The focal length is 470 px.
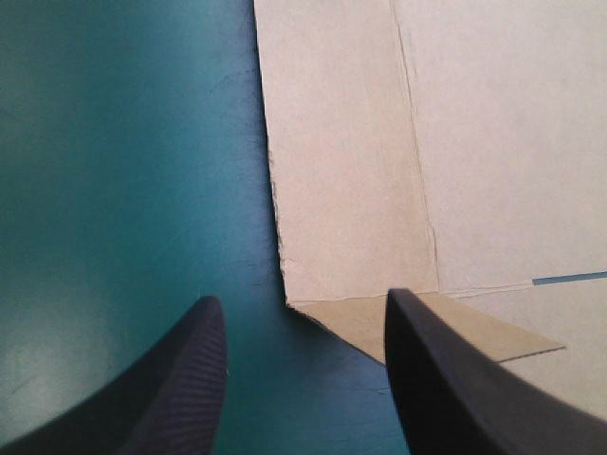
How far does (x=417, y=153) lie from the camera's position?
302 millimetres

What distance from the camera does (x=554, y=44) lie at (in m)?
0.329

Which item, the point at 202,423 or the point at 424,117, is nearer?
the point at 202,423

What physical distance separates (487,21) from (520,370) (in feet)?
0.757

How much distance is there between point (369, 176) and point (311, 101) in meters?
0.062

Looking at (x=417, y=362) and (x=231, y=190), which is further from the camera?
(x=231, y=190)

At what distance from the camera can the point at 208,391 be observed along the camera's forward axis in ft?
0.328

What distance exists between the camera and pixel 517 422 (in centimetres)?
6.3

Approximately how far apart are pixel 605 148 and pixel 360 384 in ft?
0.729

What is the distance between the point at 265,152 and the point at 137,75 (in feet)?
0.311

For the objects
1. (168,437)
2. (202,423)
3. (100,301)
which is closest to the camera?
(168,437)

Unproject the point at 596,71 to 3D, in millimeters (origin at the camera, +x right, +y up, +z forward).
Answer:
(204, 92, 327)

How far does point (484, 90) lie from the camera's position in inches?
12.44

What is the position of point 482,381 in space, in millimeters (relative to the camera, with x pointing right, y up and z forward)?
(29, -28, 75)

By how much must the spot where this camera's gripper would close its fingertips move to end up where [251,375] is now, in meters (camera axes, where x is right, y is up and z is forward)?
(-0.029, -0.065, 0.145)

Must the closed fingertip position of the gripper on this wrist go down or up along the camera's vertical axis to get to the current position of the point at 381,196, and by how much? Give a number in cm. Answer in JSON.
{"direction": "up", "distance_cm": 3.6}

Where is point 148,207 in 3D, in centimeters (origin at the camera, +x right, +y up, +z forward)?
(-9.0, -0.2, 28.0)

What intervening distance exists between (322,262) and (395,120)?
10.5 centimetres

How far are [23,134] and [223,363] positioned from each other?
0.784ft

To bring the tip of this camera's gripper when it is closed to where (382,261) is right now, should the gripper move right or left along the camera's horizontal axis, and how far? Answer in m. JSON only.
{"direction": "right", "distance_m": 0.049}

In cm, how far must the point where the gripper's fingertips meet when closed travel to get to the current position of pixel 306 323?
15.8

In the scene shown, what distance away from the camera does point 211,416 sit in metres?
0.102

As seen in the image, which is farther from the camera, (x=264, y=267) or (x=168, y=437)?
(x=264, y=267)

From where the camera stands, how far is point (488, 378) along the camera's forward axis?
0.076 m

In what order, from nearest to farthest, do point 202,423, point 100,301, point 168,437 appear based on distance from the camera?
1. point 168,437
2. point 202,423
3. point 100,301

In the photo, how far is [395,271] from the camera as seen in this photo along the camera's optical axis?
0.932ft

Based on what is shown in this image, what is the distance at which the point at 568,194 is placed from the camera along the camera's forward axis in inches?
11.92
